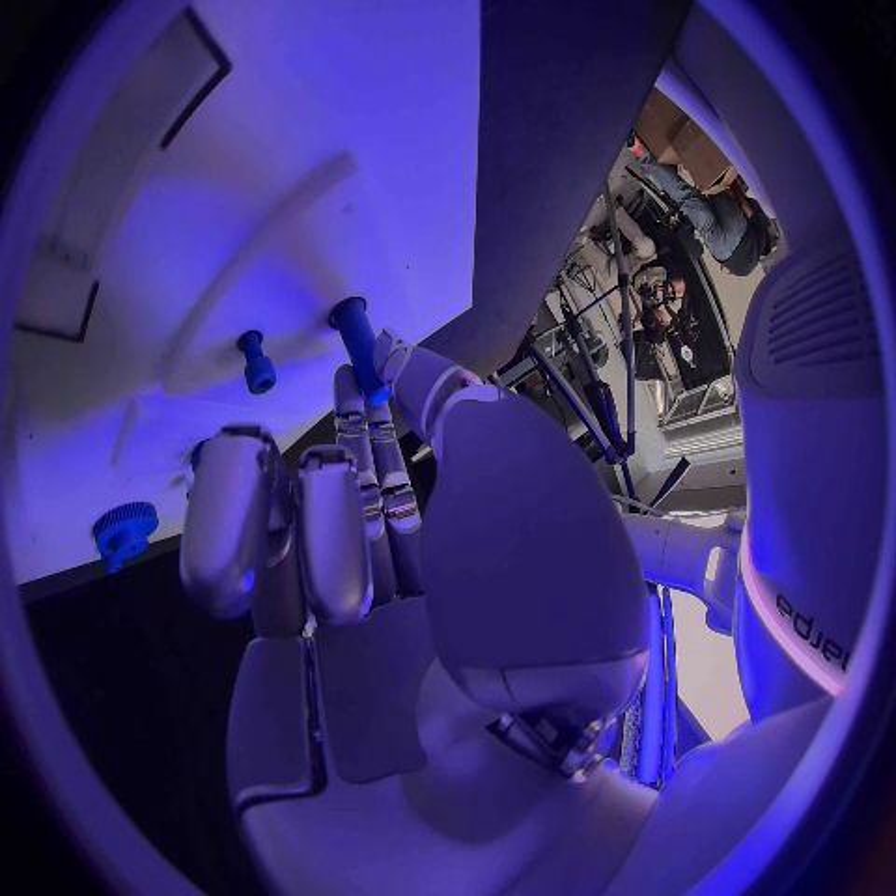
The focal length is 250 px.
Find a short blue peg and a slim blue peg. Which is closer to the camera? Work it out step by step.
Short blue peg: pixel (254, 361), depth ≈ 8.6 cm
Slim blue peg: pixel (357, 344), depth ≈ 11.3 cm
Compare the depths: 8.6 < 11.3
Closer: short blue peg
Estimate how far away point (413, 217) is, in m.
0.098
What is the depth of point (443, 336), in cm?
24.3
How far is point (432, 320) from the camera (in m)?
0.197
